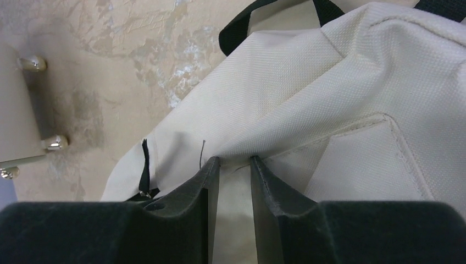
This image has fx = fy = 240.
The bag at 334,99, left of the hand or right of it?
Answer:
right
Please report the distance between the lens and the short black strap at 233,34.
Answer:
19.8 cm
